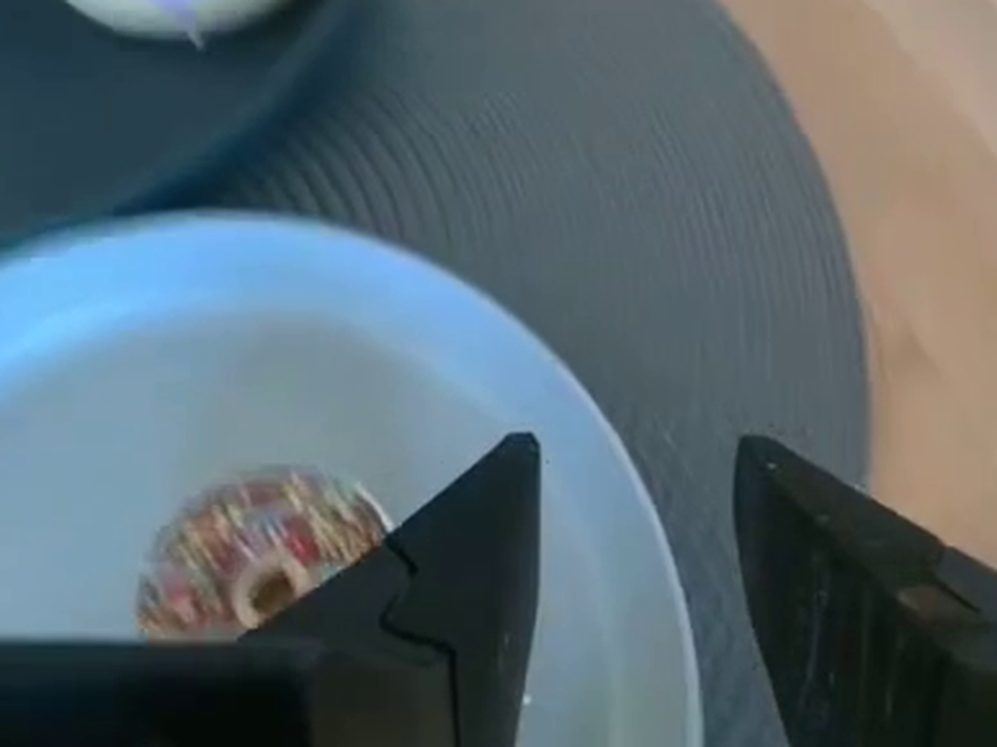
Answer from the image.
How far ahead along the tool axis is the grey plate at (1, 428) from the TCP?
approximately 6.5 cm

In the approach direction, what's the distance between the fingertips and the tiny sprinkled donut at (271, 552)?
approximately 3.3 cm

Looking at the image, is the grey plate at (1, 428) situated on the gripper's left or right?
left

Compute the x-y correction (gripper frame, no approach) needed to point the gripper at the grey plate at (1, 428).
left by 13.1 cm / down by 2.2 cm

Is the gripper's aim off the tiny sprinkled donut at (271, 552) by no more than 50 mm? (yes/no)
no

